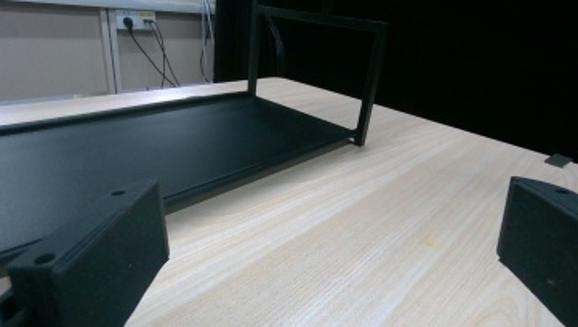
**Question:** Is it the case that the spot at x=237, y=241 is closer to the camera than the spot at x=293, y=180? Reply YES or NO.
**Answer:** YES

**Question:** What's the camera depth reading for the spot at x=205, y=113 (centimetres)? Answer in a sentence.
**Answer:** The spot at x=205, y=113 has a depth from the camera of 44.1cm.

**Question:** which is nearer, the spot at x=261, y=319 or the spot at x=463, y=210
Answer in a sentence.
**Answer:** Of the spot at x=261, y=319 and the spot at x=463, y=210, the camera is closer to the spot at x=261, y=319.

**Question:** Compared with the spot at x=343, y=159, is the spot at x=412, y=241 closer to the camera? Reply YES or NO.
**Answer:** YES

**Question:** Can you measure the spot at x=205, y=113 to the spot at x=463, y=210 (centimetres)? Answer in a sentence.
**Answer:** The spot at x=205, y=113 and the spot at x=463, y=210 sit about 31.2cm from each other.

